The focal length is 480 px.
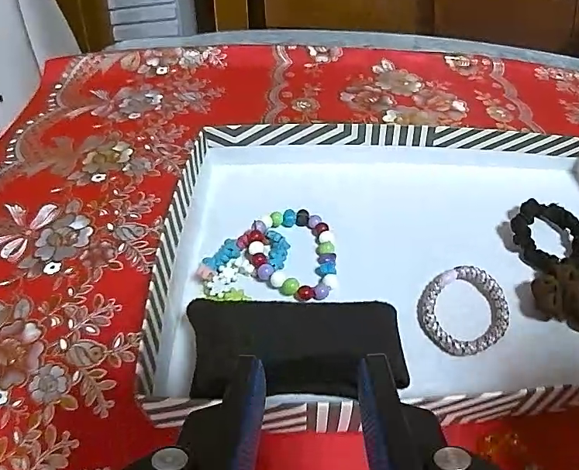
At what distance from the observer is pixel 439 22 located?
0.882 metres

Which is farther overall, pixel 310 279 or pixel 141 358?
pixel 310 279

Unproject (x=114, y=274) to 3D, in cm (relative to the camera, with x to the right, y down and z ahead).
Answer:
(-11.9, 2.6, 30.7)

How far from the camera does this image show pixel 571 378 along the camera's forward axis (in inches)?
9.19

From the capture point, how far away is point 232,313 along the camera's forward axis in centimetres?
23.9

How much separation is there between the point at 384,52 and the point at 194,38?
26.4 centimetres

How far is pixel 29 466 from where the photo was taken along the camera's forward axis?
0.207m

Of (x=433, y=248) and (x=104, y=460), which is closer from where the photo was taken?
(x=104, y=460)

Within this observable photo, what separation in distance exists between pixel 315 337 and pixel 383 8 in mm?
920

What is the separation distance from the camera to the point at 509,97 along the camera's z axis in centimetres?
48.3

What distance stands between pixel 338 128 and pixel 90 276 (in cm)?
21.3

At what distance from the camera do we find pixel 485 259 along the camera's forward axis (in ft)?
0.993

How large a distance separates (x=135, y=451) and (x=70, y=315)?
0.106m

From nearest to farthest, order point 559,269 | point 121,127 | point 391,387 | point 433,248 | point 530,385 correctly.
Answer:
1. point 391,387
2. point 530,385
3. point 559,269
4. point 433,248
5. point 121,127

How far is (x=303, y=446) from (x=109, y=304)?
0.499 feet

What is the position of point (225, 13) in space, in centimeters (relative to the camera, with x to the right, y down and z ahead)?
(-15.9, -54.0, 106.9)

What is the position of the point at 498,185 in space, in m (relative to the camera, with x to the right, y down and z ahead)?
(0.169, -0.041, 0.360)

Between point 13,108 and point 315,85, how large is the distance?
70.5cm

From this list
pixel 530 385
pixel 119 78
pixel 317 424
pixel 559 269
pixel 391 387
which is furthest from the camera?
pixel 119 78

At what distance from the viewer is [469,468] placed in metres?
0.072

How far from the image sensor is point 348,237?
0.321 metres

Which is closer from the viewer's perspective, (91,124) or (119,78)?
(91,124)

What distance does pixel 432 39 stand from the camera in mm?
617
